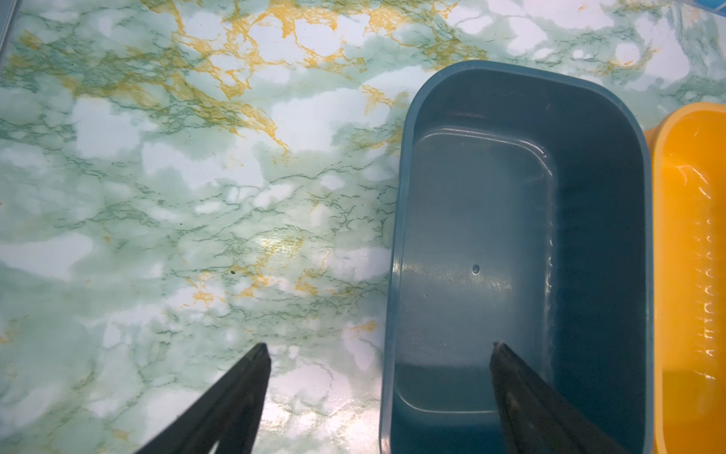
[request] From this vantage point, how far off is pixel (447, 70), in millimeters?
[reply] Pixel (447, 70) lies at roughly 149 mm from the camera.
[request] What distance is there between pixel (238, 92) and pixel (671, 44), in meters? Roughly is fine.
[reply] The estimated distance from pixel (671, 44) to pixel (238, 92) is 0.42 m.
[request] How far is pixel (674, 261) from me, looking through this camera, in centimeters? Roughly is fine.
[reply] From the viewpoint of this photo, pixel (674, 261) is 24 cm away.
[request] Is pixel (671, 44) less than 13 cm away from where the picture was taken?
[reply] no
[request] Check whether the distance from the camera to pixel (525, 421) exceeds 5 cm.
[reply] yes
